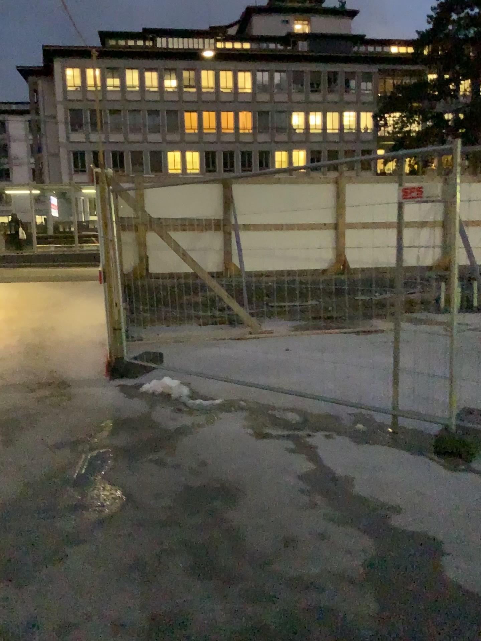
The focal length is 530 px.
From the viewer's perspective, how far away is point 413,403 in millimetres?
3867

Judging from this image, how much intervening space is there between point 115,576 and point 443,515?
1.64 metres

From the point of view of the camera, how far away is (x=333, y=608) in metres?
2.09

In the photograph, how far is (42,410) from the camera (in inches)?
178

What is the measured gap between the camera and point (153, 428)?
4.04 meters

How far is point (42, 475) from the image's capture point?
3.31 m

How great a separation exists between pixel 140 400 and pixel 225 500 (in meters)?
1.94

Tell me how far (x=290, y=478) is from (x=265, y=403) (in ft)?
4.33

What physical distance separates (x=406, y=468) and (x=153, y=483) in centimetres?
154

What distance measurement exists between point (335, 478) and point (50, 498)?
1.66 m

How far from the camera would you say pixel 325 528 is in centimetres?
263

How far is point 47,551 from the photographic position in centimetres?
253

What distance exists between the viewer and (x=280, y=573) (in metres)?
2.30

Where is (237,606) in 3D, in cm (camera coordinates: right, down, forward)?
(-1, 117, 213)

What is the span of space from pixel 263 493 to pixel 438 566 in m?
1.00

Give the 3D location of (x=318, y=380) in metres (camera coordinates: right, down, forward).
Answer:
(0.70, 0.59, 4.70)

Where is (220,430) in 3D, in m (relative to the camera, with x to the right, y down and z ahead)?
(-0.14, 0.87, 3.94)

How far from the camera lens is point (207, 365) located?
495cm
